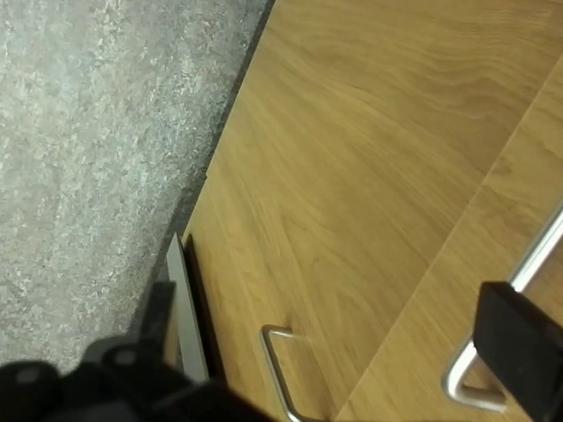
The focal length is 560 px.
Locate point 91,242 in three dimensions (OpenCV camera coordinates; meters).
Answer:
(-0.343, 0.057, 0.974)

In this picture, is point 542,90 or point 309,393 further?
point 309,393

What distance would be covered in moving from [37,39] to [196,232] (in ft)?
1.233

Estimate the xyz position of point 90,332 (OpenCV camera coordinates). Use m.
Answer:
(-0.376, 0.241, 1.058)

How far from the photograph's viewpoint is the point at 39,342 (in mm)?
1037

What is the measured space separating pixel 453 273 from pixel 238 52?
0.710 m

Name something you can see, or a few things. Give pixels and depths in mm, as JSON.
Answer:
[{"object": "silver bar handle", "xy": [553, 233], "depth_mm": 189}]

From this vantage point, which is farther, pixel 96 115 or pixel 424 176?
pixel 96 115

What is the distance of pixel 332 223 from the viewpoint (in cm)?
46.4

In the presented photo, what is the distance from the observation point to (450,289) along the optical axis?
10.35 inches

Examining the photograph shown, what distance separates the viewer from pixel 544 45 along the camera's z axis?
0.314 meters

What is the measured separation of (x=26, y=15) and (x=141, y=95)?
8.00 inches

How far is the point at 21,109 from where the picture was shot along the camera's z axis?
2.773ft

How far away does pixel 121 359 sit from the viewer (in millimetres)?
110

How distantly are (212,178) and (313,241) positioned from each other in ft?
1.211

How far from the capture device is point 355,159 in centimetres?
46.1

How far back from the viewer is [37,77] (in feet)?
2.730
